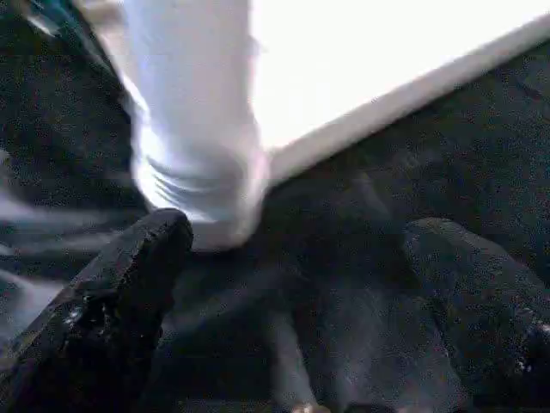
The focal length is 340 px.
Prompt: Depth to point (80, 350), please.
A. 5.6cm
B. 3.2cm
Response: A.

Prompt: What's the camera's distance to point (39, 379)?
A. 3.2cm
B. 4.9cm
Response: B.

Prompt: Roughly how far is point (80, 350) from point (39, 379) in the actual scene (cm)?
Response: 0.7cm

